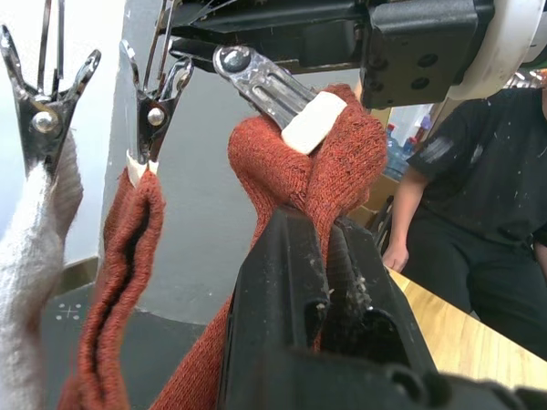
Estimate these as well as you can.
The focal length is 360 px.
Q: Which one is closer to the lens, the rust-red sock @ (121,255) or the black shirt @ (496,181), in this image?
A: rust-red sock
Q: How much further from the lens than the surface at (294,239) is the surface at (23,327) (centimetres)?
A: 6.7
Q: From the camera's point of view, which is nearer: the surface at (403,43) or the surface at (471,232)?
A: surface at (403,43)
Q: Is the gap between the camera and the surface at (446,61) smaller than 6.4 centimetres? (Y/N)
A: N.
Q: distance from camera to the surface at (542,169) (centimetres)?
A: 89.1
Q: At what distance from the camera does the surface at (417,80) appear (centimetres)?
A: 12.2
